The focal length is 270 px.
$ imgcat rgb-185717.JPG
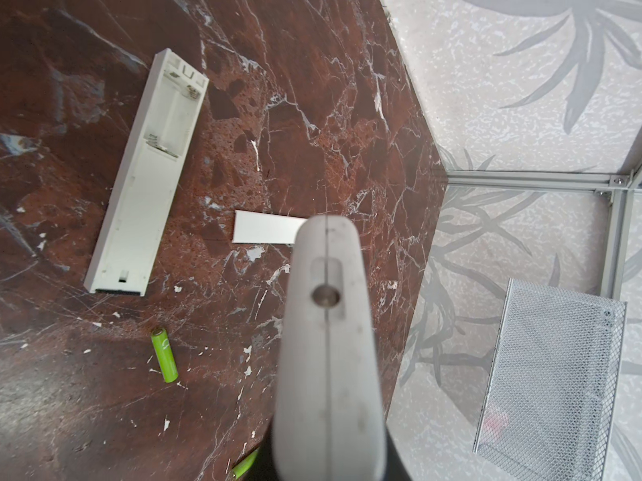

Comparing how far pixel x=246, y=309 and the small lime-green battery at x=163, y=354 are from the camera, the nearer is the small lime-green battery at x=163, y=354.
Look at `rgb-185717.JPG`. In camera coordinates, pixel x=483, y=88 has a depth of 0.505 m.
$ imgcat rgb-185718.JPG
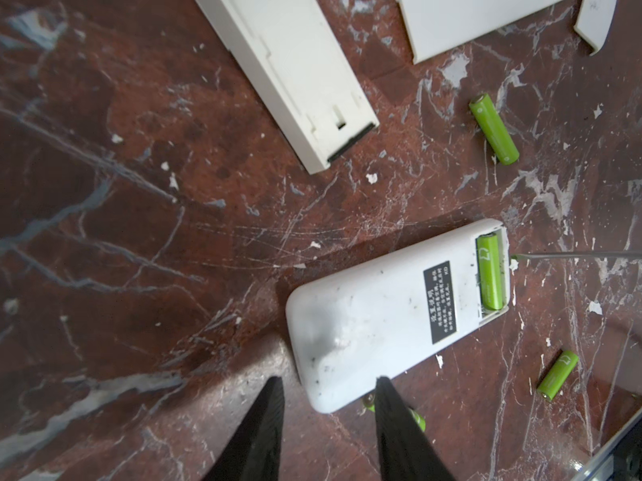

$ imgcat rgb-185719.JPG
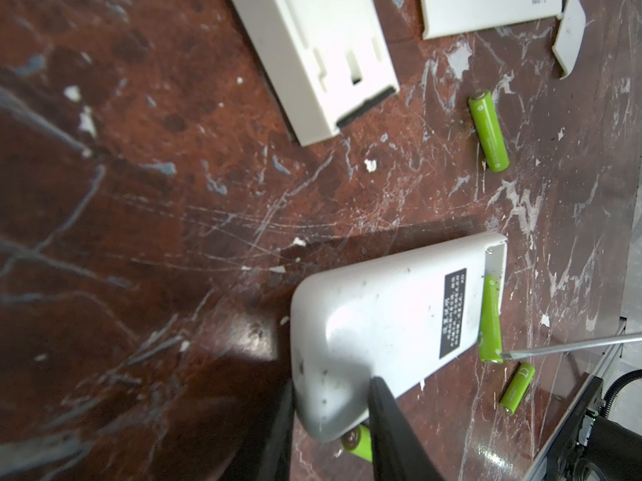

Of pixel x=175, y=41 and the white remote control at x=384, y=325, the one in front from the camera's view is pixel x=175, y=41.
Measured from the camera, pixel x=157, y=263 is 0.072 m away.
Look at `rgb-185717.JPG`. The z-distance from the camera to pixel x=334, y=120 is 0.343 m.
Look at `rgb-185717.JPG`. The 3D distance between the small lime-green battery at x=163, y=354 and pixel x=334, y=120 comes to 0.295 m.
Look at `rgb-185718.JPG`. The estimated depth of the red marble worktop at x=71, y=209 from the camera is 0.090 m.
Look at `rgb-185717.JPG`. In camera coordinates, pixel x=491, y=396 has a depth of 0.566 m.
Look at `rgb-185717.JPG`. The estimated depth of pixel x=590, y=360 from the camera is 0.511 m.
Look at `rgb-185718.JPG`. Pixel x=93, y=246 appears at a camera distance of 0.094 m.
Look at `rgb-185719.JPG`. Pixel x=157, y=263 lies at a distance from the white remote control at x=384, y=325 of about 0.070 m.
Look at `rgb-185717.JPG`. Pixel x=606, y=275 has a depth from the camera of 0.543 m.
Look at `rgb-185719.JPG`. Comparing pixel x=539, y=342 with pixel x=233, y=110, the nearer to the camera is pixel x=233, y=110.
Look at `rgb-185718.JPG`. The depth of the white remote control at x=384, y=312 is 0.120 m.
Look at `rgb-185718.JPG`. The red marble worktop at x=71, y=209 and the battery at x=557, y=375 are 0.311 m apart.
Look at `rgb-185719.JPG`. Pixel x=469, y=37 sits 0.134 m from the camera.
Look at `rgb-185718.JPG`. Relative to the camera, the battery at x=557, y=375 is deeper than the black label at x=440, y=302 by 0.073 m.
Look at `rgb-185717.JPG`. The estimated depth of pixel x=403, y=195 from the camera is 0.545 m.
